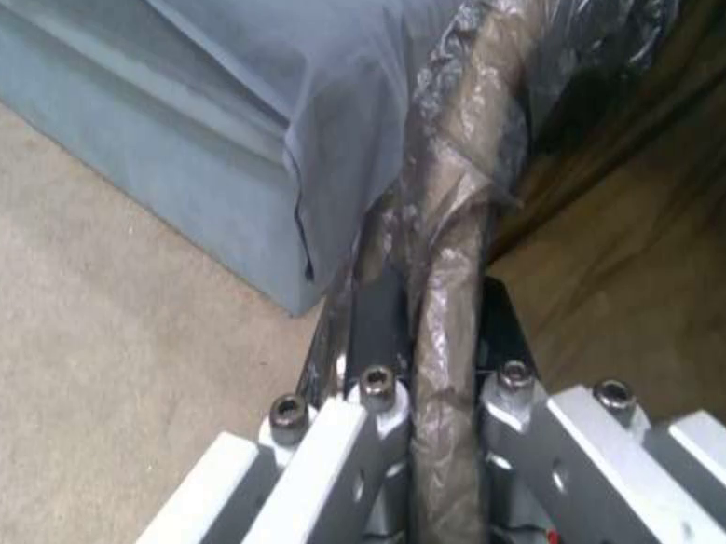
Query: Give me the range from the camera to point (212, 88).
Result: 44.0 cm
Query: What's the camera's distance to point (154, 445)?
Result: 50.5 cm
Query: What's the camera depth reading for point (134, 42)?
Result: 48.6 cm
